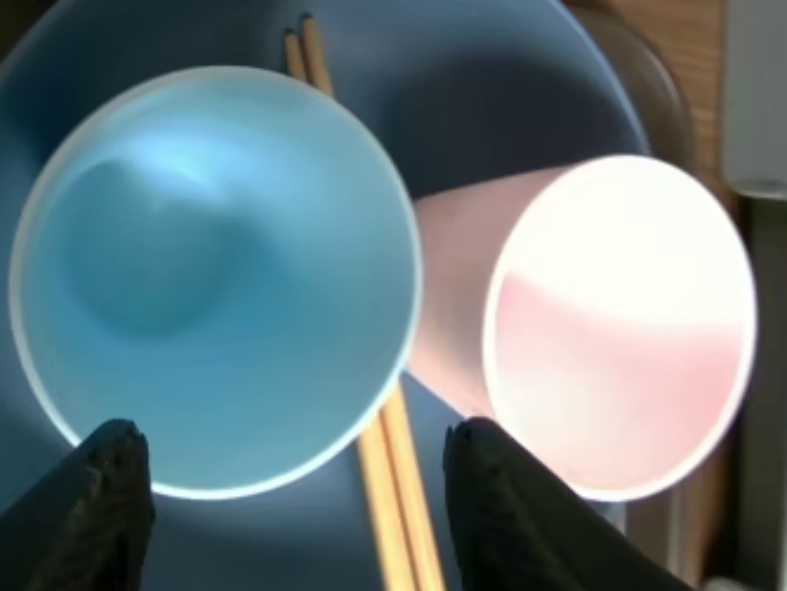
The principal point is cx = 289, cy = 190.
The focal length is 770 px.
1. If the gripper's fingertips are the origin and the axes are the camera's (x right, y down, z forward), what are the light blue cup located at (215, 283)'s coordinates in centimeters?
(-2.1, -0.7, 12.3)
